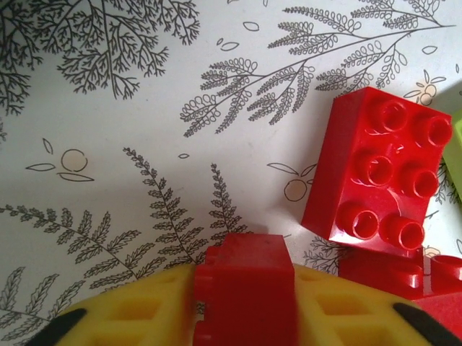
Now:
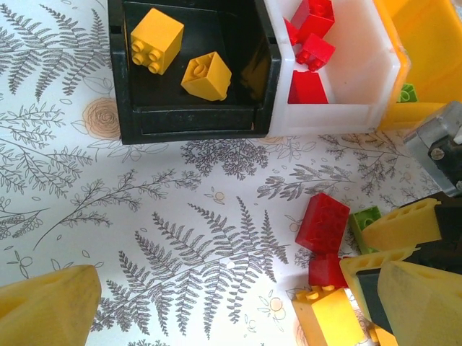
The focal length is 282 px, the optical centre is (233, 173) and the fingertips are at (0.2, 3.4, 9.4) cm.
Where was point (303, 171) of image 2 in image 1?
[308, 25]
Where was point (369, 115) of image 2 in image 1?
out of view
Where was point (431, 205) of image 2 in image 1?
out of view
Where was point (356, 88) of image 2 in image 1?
out of view
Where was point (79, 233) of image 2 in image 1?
out of view
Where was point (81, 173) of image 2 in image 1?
out of view
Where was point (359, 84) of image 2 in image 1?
out of view
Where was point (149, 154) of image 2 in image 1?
out of view
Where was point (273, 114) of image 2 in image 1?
out of view
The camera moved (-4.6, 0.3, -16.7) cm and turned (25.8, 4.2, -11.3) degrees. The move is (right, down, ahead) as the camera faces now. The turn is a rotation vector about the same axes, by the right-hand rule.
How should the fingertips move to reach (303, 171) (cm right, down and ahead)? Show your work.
Same point in image 1: (308, 25)
Lens distortion: small
Without the rotation = (308, 25) rotated by (-25.8, -4.2, 11.3) degrees = (292, 177)
Parallax in x = 292 - 303 = -11 px
Pixels from centre = 292 - 233 = 59 px
Depth = (focal length * move right - pixels from centre * move ahead) / parallax = (282 * (-4.6) - 59 * (-16.7)) / (-11) = (-1297.2 - (-985.3)) / (-11) = -311.9 / (-11) = 28.4 cm
Right of the camera = (x - centre x) * depth / focal length = (303 - 233) * 28.4 / 282 = 7.0 cm
Down from the camera = (y - centre y) * depth / focal length = (171 - 173) * 28.4 / 282 = -0.2 cm
Offset = (right, down, depth) - fingertips = (7.0, -0.2, 28.4) - (0.2, 3.4, 9.4) = (6.8, -3.6, 19.0) cm
Between the fingers? no
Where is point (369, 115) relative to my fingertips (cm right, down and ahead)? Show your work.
Same point in image 1: out of view, so can't triangulate
Estimated depth ≈ 27.1 cm
Right of the camera = (x - centre x) * depth / focal length = (369 - 233) * 27.1 / 282 = 13.1 cm
Down from the camera = (y - centre y) * depth / focal length = (115 - 173) * 27.1 / 282 = -5.6 cm
Offset = (right, down, depth) - fingertips = (13.1, -5.6, 27.1) - (0.2, 3.4, 9.4) = (12.9, -9.0, 17.7) cm
Between the fingers? no
